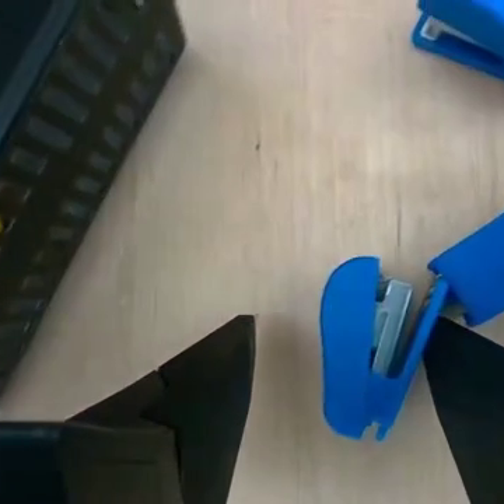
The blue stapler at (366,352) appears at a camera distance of 0.100 m.
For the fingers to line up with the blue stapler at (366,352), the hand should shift 0.005 m right.
